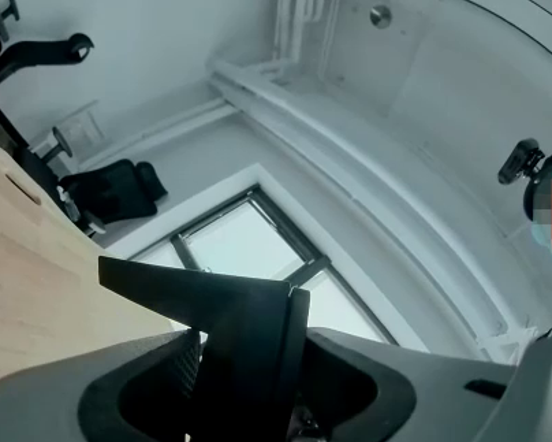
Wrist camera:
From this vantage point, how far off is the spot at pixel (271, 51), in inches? That's 85.4 in.
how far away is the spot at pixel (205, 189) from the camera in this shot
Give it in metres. Approximately 1.591 m.
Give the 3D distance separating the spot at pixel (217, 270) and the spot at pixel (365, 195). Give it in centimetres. About 122.2 cm.
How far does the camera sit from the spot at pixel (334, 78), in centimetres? That's 226.8 cm.
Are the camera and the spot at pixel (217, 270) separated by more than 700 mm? yes
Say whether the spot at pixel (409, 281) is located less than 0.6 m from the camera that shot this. no
